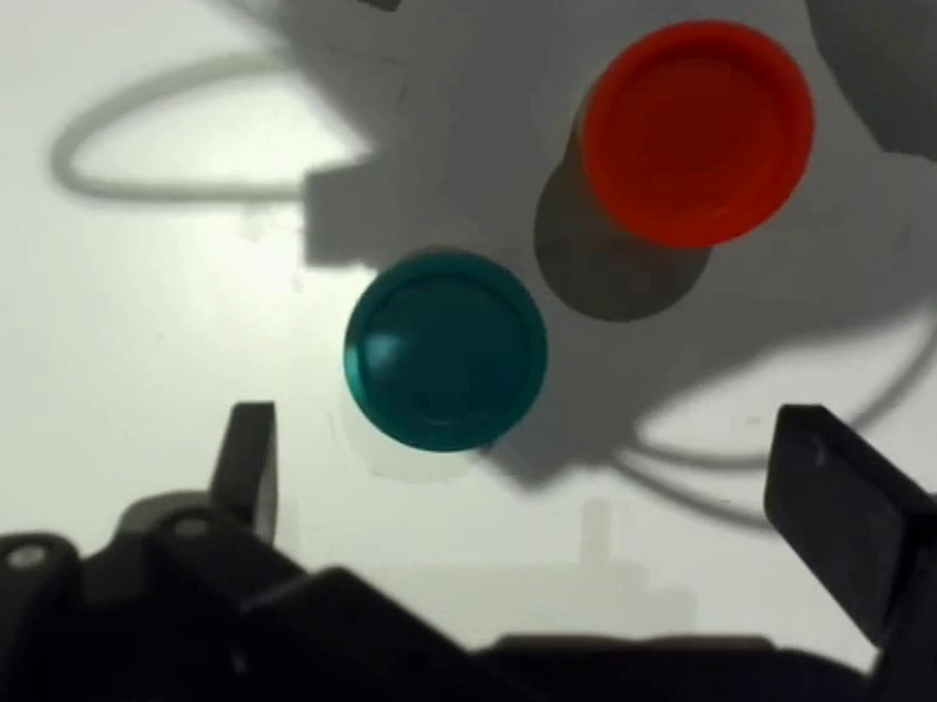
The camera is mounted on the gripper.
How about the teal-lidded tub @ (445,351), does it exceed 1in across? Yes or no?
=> Yes.
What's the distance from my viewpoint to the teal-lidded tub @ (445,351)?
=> Approximately 8.9in.
